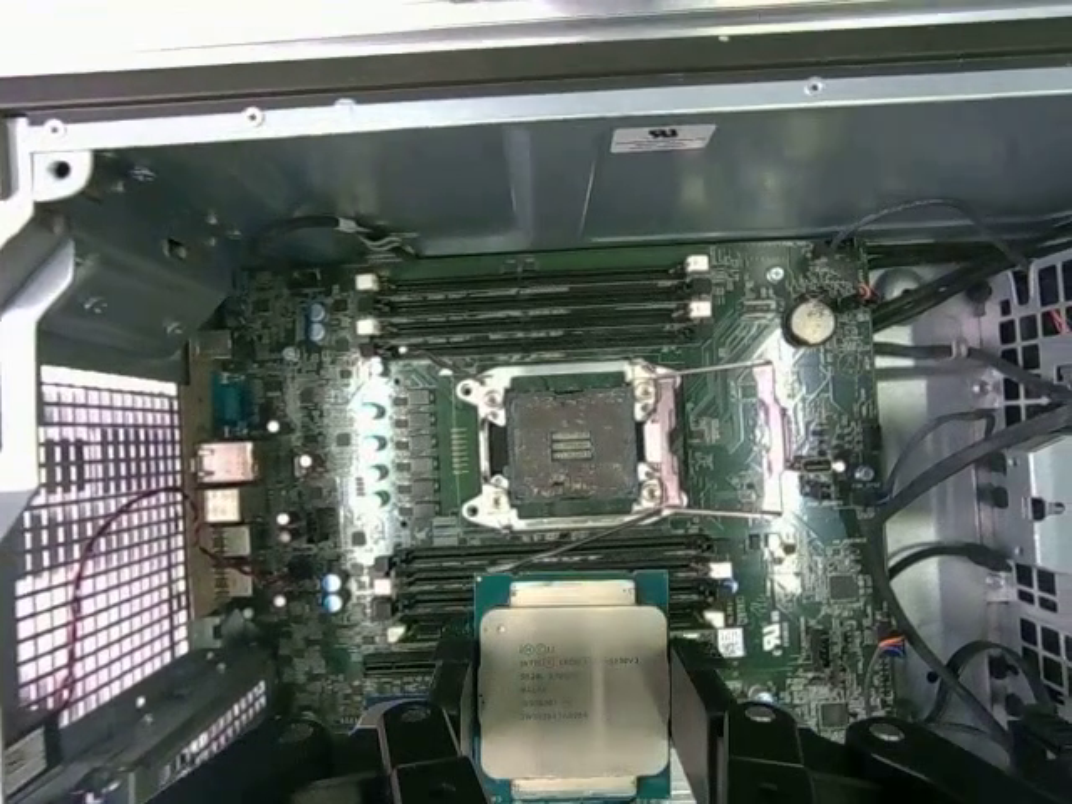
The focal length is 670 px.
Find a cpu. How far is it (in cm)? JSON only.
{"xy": [573, 694], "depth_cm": 15.0}
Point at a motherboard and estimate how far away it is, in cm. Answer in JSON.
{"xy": [788, 555], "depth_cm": 30.7}
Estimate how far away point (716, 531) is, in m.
0.308
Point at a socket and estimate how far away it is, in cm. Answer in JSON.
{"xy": [573, 449], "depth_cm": 30.7}
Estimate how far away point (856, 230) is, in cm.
30.3
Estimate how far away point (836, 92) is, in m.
0.163
